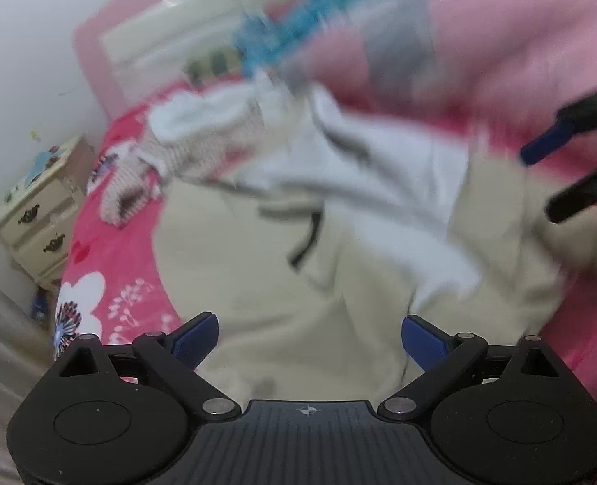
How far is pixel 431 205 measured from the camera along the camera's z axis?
0.346 m

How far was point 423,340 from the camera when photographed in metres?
0.111

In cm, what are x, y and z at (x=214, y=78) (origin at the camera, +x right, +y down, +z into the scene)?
(-30.9, -59.4, 97.1)

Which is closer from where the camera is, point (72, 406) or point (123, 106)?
point (72, 406)

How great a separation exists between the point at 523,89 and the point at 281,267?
0.459 m

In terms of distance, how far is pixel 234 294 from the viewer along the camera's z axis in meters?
0.349

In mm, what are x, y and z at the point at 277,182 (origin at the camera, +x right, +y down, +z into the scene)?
(-34, -96, 483)

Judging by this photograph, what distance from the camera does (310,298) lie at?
1.066 ft

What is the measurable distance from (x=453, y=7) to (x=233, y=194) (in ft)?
1.578

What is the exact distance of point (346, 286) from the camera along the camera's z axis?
1.061 ft

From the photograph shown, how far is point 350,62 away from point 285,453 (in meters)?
0.590

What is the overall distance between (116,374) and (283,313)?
25.6 centimetres

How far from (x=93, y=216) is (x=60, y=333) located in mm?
299

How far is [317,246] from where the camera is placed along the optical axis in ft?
1.227

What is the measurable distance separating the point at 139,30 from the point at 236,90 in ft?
2.620

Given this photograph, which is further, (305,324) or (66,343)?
(66,343)

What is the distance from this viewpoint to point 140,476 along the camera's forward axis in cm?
3.8

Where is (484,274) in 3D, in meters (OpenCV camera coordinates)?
(0.202, 0.035, 0.290)

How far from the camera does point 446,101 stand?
46.3cm

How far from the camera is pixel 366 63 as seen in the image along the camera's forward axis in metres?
0.476

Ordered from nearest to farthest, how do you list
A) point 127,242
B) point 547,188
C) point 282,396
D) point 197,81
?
1. point 282,396
2. point 547,188
3. point 127,242
4. point 197,81

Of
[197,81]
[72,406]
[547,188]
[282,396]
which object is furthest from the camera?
[197,81]

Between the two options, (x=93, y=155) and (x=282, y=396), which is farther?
(x=93, y=155)
